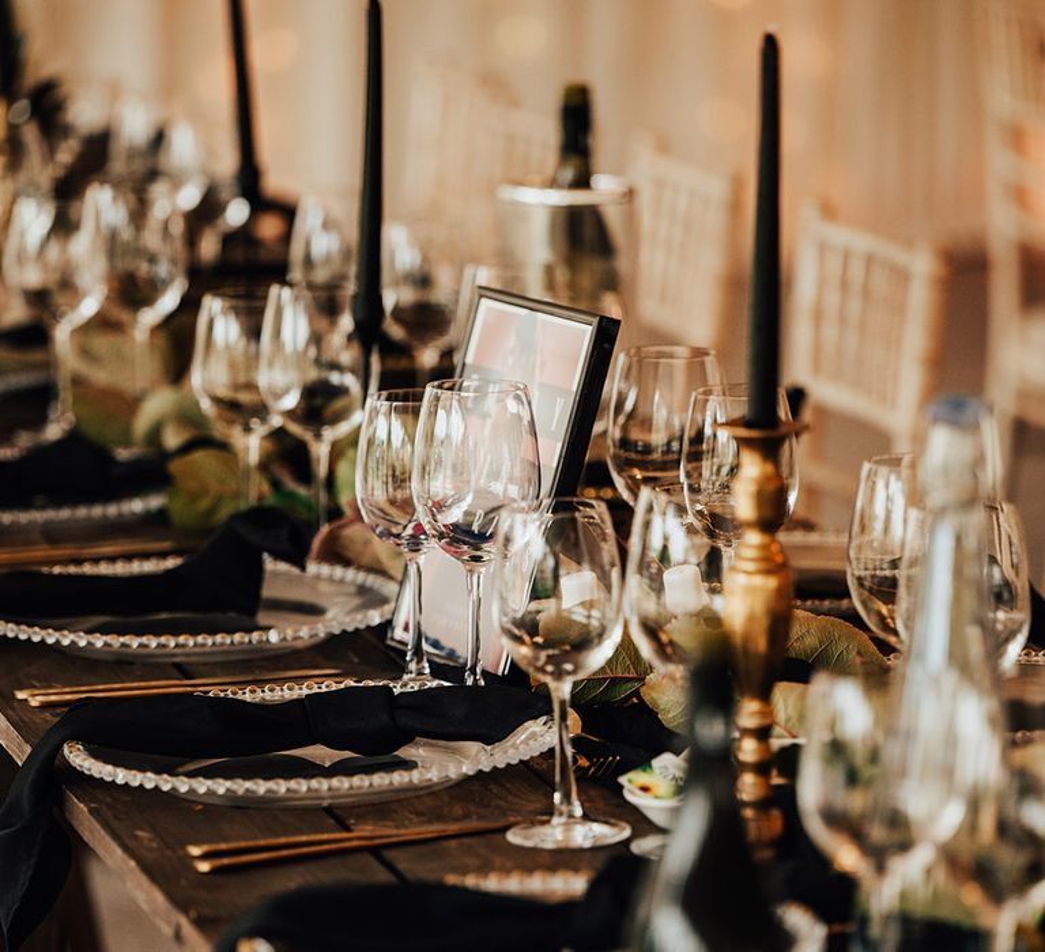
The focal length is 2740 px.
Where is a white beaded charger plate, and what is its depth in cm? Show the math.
Location: (317, 775)
Edge pixels: (80, 771), (554, 743)
Apparent size = sqrt((554 - 80)^2 + (771 - 743)^2) = 475 px
Real size ≈ 30.5 cm
Distance from the camera = focal length * real size / apparent size = 2740 * 30.5 / 475 = 175.9 cm
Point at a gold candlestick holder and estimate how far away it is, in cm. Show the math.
Location: (758, 619)
Edge pixels: (758, 431), (758, 856)
Apparent size = 856 - 431 = 425 px
Real size ≈ 25.7 cm
Distance from the camera = focal length * real size / apparent size = 2740 * 25.7 / 425 = 165.7 cm
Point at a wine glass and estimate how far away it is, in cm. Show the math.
Location: (559, 635)
Edge pixels: (554, 499), (568, 847)
Apparent size = sqrt((568 - 554)^2 + (847 - 499)^2) = 348 px
Real size ≈ 21.3 cm
Distance from the camera = focal length * real size / apparent size = 2740 * 21.3 / 348 = 167.7 cm
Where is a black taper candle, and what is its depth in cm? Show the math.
Location: (766, 253)
Edge pixels: (761, 427), (769, 33)
Apparent size = sqrt((769 - 761)^2 + (427 - 33)^2) = 394 px
Real size ≈ 23.7 cm
Distance from the camera = focal length * real size / apparent size = 2740 * 23.7 / 394 = 164.8 cm
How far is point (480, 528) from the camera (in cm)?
188.0
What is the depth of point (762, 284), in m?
1.64
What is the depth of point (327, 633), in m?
2.08
